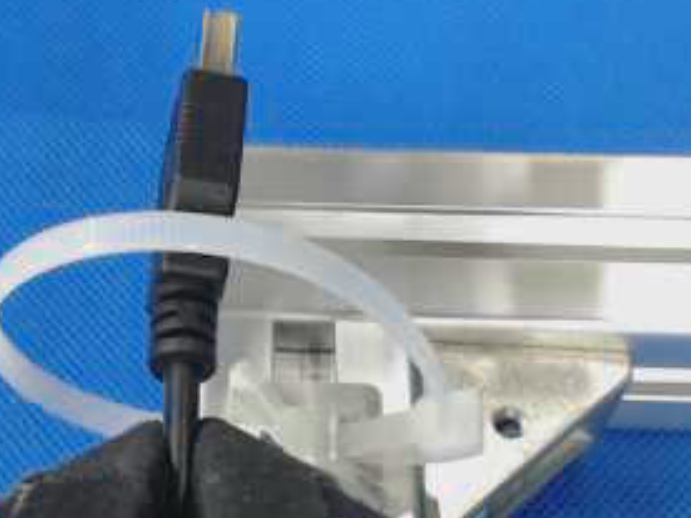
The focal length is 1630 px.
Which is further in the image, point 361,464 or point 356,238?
point 356,238

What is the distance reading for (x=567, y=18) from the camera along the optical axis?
11.00 inches

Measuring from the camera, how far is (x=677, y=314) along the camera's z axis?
0.708 feet

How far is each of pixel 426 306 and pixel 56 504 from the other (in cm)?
9.7

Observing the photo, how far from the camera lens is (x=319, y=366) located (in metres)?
0.209

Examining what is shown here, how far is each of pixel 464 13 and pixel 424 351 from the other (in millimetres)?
112

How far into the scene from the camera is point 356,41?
27.5cm

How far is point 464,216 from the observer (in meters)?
0.221

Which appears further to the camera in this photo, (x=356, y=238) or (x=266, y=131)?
(x=266, y=131)

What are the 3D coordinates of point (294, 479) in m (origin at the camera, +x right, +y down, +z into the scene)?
(-0.004, 0.018, 0.131)

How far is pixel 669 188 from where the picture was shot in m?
0.226

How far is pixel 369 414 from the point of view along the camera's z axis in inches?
7.86

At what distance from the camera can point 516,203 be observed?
0.223 m

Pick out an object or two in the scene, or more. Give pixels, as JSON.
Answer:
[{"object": "long thin black flexible wire", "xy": [199, 264]}]

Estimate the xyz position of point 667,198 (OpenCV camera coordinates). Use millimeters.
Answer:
(43, -8, 225)

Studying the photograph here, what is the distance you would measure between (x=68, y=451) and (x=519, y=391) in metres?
0.066

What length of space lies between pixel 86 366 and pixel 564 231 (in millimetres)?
72

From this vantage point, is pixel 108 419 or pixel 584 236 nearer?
pixel 108 419
